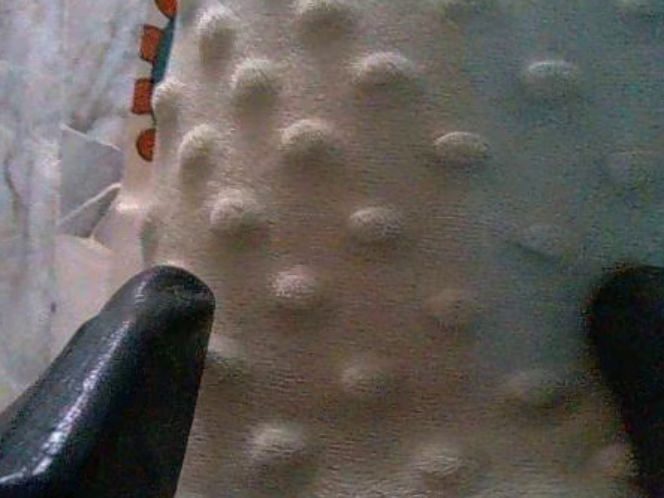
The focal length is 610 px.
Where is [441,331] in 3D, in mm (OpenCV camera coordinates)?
(18, 13, 98)

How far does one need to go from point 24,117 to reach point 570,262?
0.69 m

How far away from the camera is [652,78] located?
0.10 metres

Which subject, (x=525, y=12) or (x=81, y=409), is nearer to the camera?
(x=81, y=409)

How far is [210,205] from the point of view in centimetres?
11.1

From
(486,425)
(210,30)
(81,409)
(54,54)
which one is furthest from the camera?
(54,54)

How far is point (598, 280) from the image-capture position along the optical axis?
9.3 centimetres

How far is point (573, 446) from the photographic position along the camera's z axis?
0.09 metres

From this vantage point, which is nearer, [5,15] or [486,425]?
[486,425]

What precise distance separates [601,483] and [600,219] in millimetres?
40

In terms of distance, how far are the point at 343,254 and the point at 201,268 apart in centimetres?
2.6

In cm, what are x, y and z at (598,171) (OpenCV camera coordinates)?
(4.2, -1.2, 9.5)

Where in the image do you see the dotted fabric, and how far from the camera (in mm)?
(450, 138), 101 mm

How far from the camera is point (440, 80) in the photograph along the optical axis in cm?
10.3

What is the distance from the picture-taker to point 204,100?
0.403 ft

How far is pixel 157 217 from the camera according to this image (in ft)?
0.40

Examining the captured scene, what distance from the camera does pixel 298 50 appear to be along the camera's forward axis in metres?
0.11
